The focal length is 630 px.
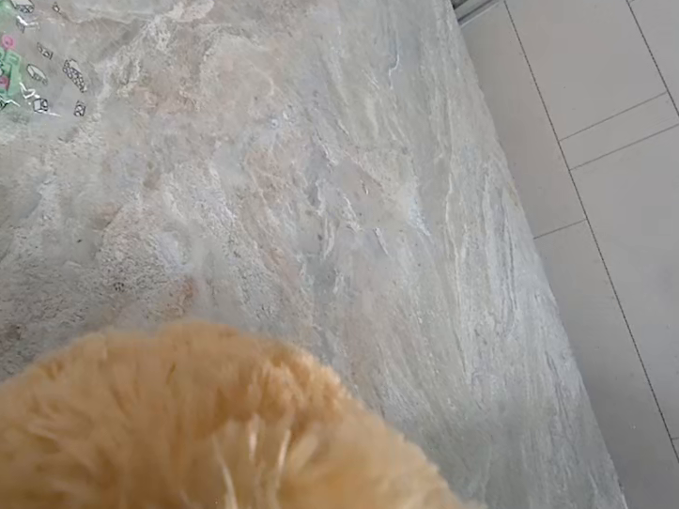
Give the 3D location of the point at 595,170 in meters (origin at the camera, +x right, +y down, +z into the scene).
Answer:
(0.296, -0.096, 0.819)

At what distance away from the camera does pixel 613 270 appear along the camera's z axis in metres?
0.805

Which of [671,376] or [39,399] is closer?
[39,399]

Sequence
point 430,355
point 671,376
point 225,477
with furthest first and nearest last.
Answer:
1. point 671,376
2. point 430,355
3. point 225,477

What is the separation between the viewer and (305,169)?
459mm

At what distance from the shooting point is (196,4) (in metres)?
0.414

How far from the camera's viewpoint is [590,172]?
32.36 inches

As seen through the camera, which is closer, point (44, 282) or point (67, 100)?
point (44, 282)

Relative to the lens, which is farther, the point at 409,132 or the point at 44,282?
the point at 409,132

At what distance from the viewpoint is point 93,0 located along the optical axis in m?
0.337

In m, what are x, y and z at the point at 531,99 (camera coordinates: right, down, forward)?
(0.237, -0.189, 0.861)

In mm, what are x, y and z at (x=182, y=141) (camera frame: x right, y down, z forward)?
(-96, -63, 363)

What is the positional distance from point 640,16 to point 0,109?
2.471ft

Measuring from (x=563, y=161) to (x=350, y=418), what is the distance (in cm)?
79.0

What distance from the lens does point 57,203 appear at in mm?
279

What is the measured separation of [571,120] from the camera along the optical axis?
0.835 m

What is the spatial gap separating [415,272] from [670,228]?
0.383m

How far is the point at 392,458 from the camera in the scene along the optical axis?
104 millimetres

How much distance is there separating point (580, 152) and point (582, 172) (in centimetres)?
2.3

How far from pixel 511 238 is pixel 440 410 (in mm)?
287

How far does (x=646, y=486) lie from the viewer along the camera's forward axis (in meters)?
0.782

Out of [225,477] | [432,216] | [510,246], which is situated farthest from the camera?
[510,246]
